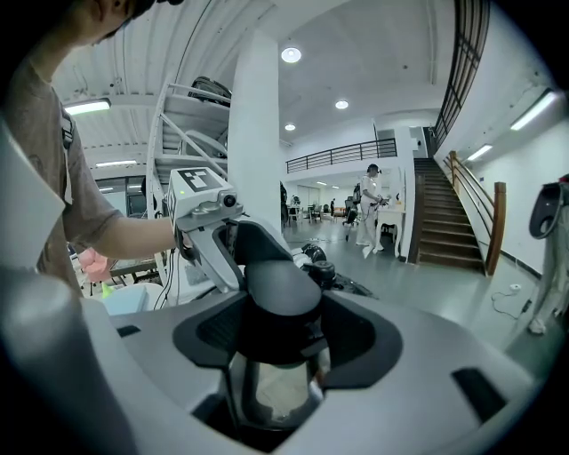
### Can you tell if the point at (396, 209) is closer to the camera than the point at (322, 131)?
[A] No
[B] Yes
B

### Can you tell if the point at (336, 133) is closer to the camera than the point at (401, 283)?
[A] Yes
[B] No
B

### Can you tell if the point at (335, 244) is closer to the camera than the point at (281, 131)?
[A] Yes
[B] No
A

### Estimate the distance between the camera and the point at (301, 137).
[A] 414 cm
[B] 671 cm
B

